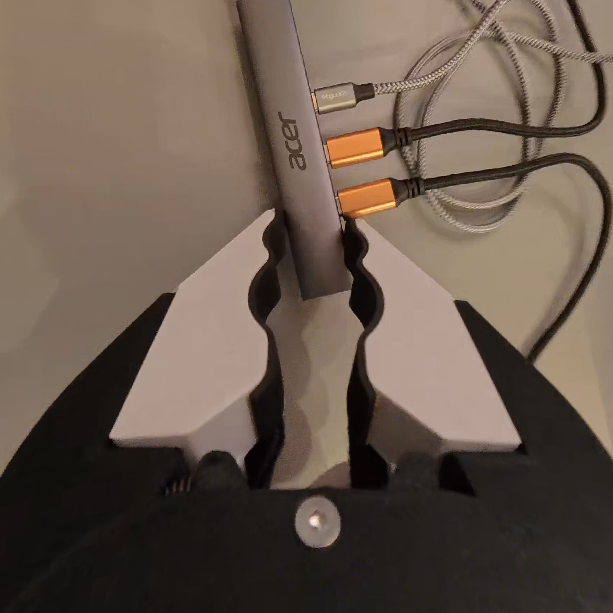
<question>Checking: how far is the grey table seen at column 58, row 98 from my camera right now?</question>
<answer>137 millimetres</answer>
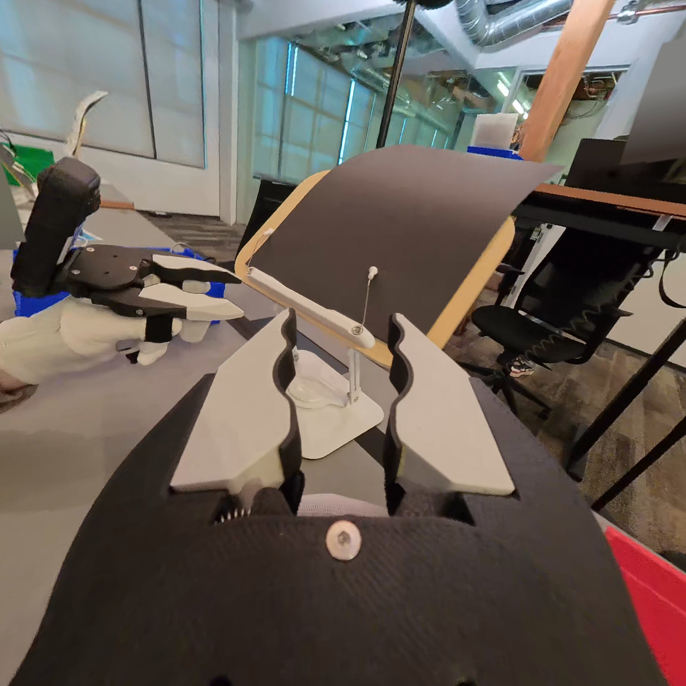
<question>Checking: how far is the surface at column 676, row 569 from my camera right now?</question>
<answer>218 millimetres</answer>
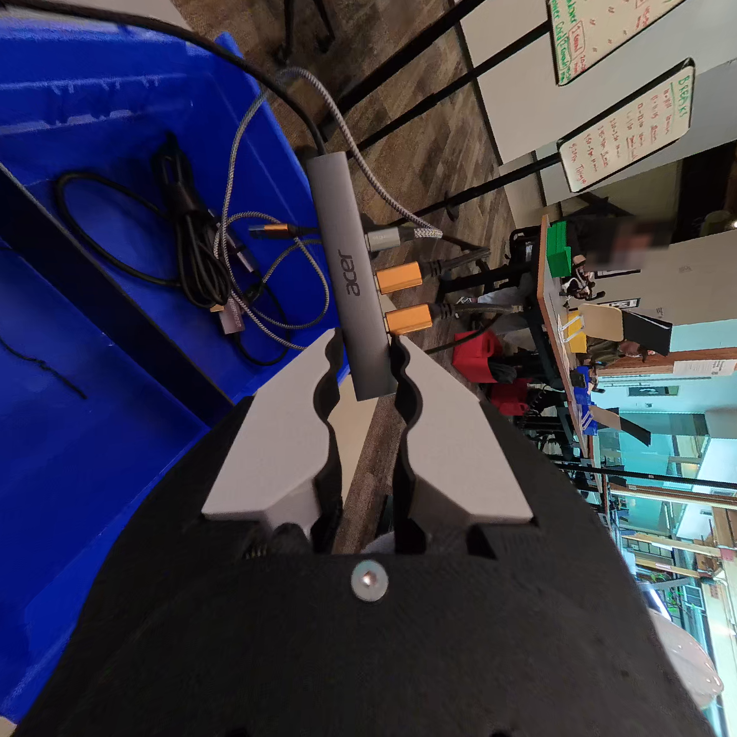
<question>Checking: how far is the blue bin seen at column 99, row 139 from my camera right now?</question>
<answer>188 millimetres</answer>
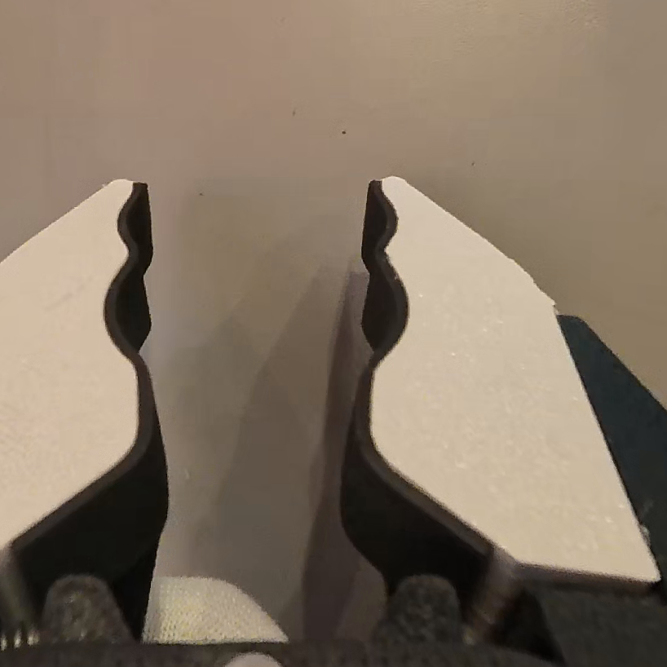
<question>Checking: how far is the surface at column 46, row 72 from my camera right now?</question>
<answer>156 millimetres</answer>
